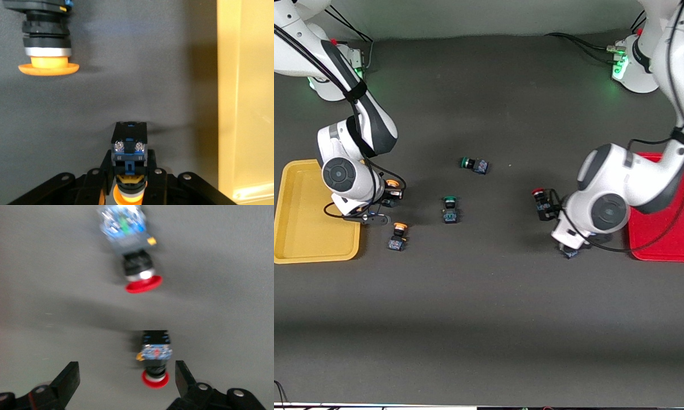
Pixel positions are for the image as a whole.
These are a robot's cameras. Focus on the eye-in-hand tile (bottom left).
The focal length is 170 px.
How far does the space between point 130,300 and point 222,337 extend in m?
0.135

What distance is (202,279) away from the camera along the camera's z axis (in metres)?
0.185

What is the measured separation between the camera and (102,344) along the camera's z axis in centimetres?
23.5

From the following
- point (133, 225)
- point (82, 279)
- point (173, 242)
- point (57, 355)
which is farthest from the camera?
point (57, 355)

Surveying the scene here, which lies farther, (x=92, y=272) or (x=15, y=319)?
(x=15, y=319)

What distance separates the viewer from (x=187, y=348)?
236 millimetres

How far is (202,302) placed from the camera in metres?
0.199

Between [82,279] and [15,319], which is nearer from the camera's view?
[82,279]

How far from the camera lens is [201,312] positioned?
0.206 m

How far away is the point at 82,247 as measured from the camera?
17.1 centimetres

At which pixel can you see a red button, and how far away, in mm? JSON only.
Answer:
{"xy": [154, 361], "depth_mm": 206}

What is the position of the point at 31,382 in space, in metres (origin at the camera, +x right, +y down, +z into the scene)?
(-0.182, 0.124, 0.279)

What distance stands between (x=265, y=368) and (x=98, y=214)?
0.309 m

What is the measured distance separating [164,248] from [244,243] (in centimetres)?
8.0

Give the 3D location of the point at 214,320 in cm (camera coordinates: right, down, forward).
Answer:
(9.8, 1.5, 21.1)

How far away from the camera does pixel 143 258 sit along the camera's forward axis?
152 millimetres

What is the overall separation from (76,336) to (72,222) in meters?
0.143

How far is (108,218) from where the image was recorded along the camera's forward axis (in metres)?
0.137
